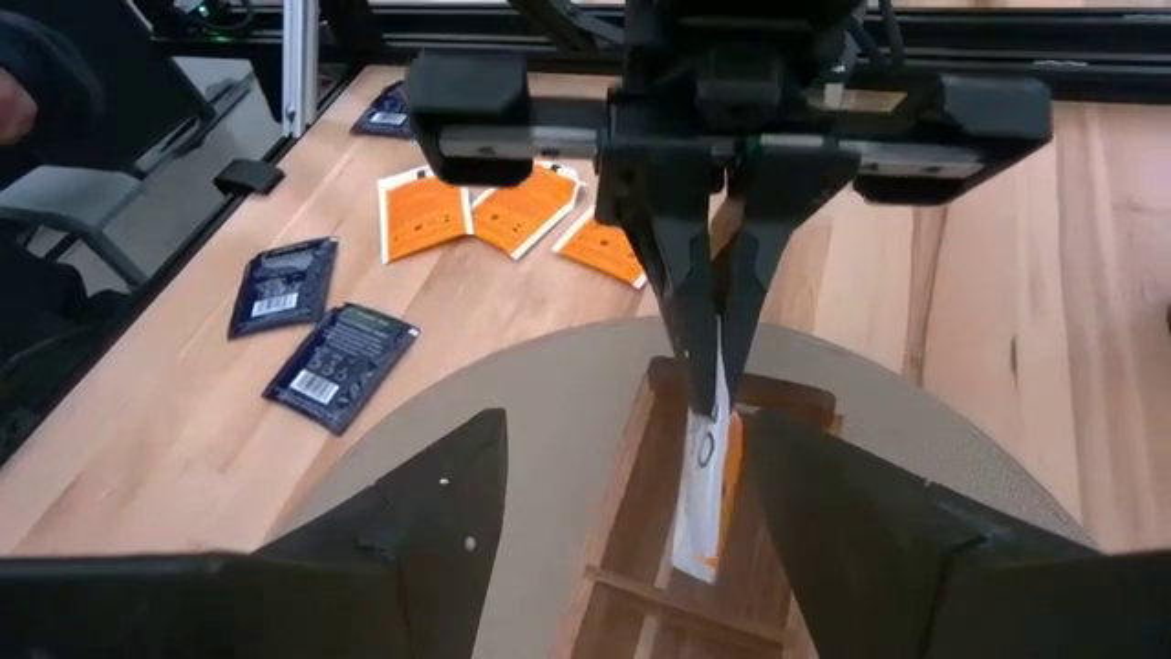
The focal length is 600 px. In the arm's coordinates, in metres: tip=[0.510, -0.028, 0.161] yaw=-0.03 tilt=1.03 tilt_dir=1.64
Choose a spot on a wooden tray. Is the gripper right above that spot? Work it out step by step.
Wooden tray: at (705, 630)
Spot straight below the gripper: (664, 597)
Offset right in the image ≈ 0.012 m
Offset up in the image ≈ -0.007 m
Image right, in the arm's axes = (cos(yaw), sin(yaw)) = (cos(-0.03), sin(-0.03)) = (1.000, -0.030)
Image up, in the arm's axes = (-sin(yaw), cos(yaw)) = (0.030, 1.000)
Move = offset right × image right + offset up × image up = 0.012 × (1.000, -0.030) + (-0.007) × (0.030, 1.000) = (0.012, -0.007) m
Target = tip + move = (0.510, -0.028) + (0.012, -0.007) = (0.522, -0.035) m
Distance to move = √(0.012² + (-0.007)²) = 0.014 m
Lined up (within 0.02 m)? 0.014 < 0.02, so yes
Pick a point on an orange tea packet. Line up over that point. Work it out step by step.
Orange tea packet: at (595, 244)
Spot straight below the gripper: (664, 597)
Offset right in the image ≈ -0.028 m
Offset up in the image ≈ 0.218 m
Image right, in the arm's axes = (cos(yaw), sin(yaw)) = (cos(-0.03), sin(-0.03)) = (1.000, -0.030)
Image up, in the arm's axes = (-sin(yaw), cos(yaw)) = (0.030, 1.000)
Move = offset right × image right + offset up × image up = -0.028 × (1.000, -0.030) + 0.218 × (0.030, 1.000) = (-0.021, 0.219) m
Target = tip + move = (0.510, -0.028) + (-0.021, 0.219) = (0.489, 0.191) m
Distance to move = √((-0.021)² + 0.219²) = 0.220 m
Lined up before the move (within 0.02 m)? 0.220 ≥ 0.02, so no
